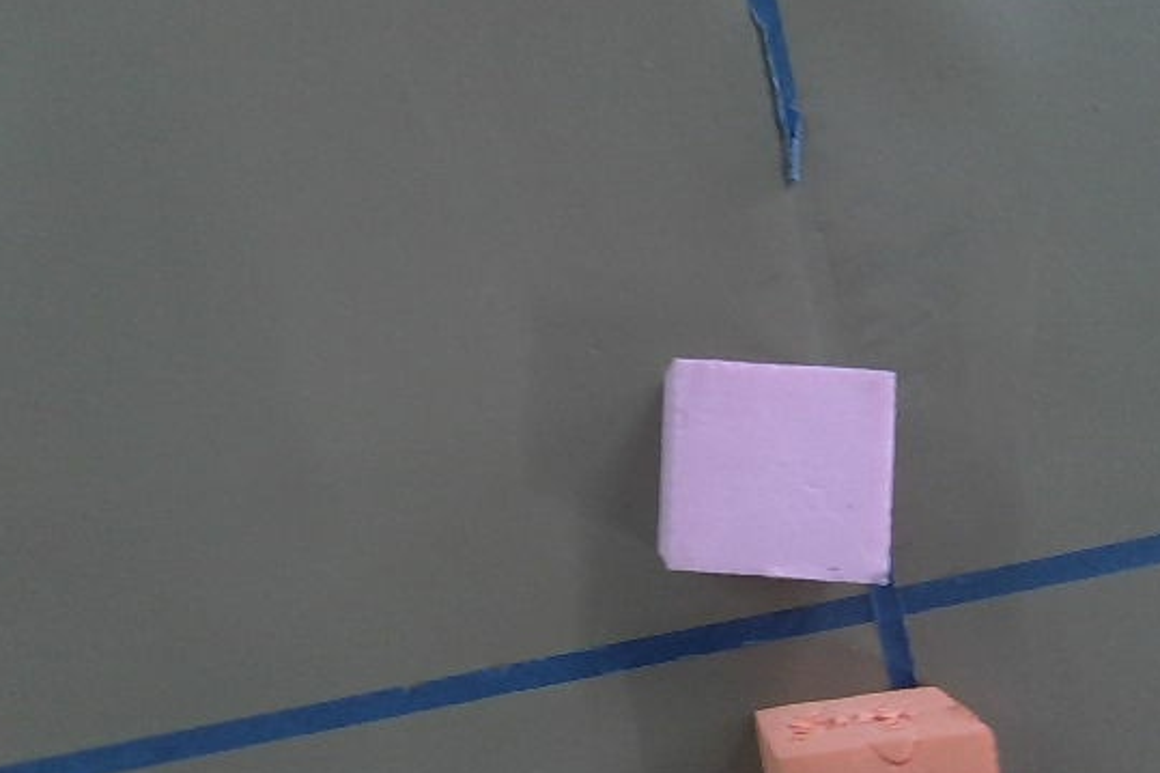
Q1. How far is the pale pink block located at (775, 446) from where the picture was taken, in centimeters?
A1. 28.1

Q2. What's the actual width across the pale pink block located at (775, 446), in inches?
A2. 2.5

